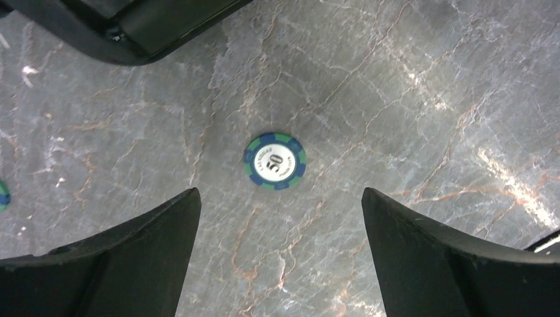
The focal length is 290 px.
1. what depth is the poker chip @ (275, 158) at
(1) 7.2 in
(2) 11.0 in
1
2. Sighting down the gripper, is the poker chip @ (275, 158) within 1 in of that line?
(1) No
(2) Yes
2
